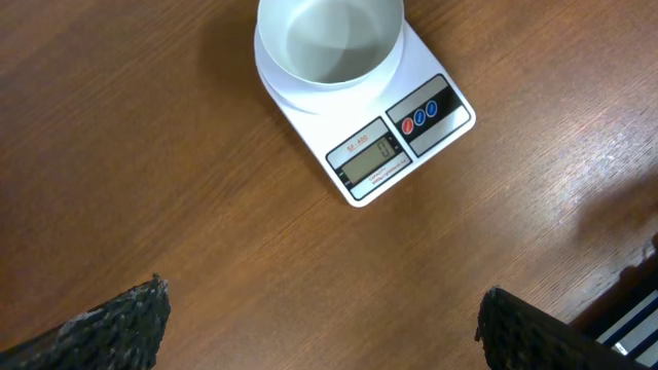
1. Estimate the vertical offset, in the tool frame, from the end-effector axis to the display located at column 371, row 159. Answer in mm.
48 mm down
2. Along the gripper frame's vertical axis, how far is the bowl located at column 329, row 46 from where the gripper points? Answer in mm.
52 mm up
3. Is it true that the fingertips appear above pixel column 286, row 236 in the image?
no
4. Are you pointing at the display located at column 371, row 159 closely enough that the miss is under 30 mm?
no
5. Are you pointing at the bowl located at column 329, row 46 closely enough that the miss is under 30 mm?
no
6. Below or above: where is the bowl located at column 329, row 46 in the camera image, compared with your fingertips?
above
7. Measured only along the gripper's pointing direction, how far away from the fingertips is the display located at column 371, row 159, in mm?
232 mm
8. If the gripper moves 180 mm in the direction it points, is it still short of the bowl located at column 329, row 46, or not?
yes
